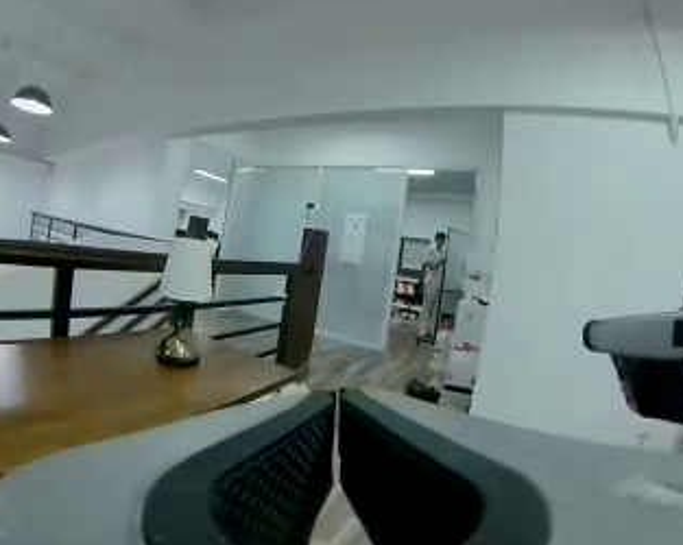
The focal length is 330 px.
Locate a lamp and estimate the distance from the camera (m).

x=186, y=297, 0.9 m

